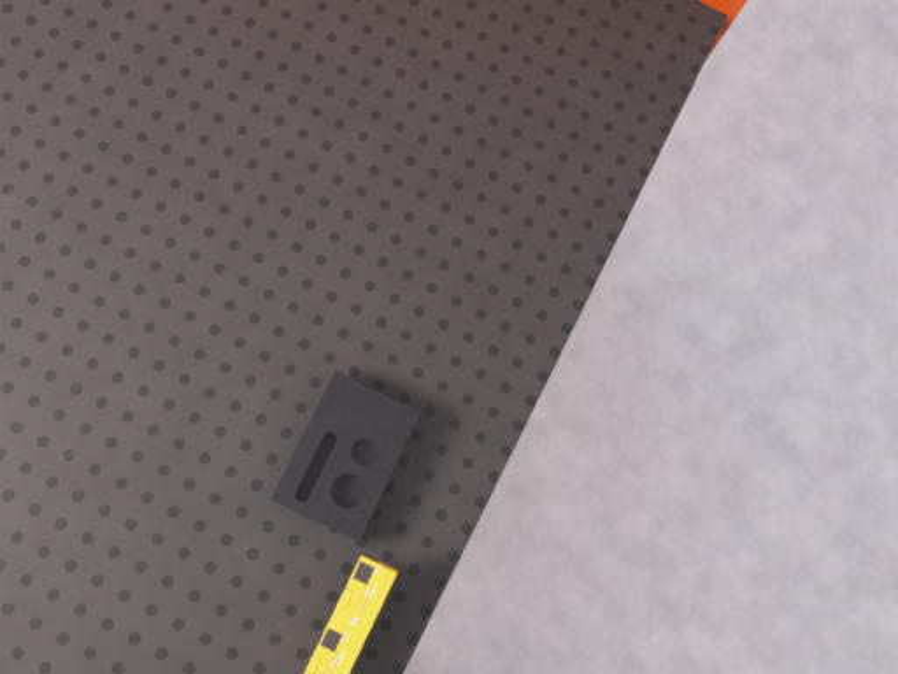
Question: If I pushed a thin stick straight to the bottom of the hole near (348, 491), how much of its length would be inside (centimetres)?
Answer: 0.9

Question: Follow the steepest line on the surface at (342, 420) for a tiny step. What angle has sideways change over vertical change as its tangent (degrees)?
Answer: 90

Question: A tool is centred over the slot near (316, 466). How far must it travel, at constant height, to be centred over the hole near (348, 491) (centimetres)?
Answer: 4.3

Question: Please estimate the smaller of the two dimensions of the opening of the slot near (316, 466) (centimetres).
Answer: 1.4

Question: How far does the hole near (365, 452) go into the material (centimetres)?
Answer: 0.7

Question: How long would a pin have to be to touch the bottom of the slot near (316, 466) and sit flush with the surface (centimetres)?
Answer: 0.9

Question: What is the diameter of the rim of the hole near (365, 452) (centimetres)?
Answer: 2.9

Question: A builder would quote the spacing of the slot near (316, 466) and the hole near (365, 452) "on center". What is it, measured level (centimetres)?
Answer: 5.3

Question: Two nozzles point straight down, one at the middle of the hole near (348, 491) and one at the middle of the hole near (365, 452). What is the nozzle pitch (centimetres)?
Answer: 4.4

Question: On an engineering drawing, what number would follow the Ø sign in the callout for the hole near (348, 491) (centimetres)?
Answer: 3.6

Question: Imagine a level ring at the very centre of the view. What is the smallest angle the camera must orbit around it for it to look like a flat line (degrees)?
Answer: 76

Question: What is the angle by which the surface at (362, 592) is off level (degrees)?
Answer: 10

